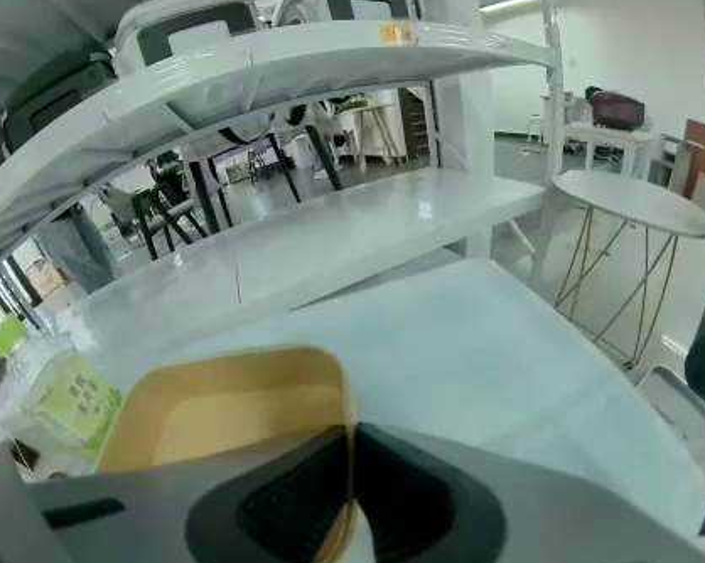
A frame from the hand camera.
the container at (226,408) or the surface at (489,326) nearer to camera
The container at (226,408).

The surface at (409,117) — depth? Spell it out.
Two hundred eighty-six centimetres.

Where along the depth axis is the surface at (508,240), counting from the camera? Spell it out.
One hundred fifty-two centimetres.

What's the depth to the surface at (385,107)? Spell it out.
Two hundred seventy centimetres.

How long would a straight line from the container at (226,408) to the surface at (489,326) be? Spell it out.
Twenty-seven centimetres.

